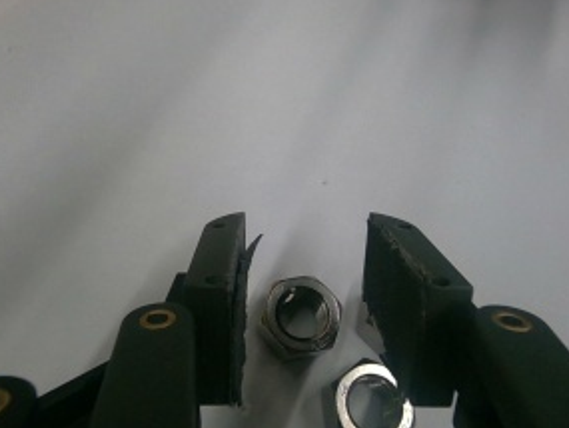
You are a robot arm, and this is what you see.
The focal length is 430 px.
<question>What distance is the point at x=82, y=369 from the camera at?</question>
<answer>11.2 centimetres</answer>
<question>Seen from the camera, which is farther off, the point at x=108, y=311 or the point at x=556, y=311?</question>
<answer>the point at x=556, y=311</answer>
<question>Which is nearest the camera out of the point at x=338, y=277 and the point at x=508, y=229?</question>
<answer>the point at x=338, y=277</answer>
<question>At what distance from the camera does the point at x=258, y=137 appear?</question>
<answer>15.9 centimetres</answer>
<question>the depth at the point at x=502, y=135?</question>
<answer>18.1 centimetres</answer>
